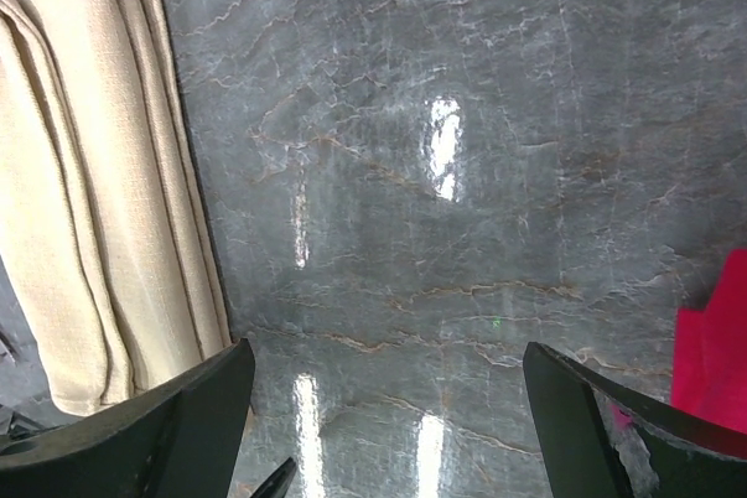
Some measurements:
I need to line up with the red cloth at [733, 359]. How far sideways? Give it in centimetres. right 9.4 centimetres
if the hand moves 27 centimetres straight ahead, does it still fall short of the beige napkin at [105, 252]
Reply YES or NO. NO
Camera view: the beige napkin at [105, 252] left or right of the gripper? left
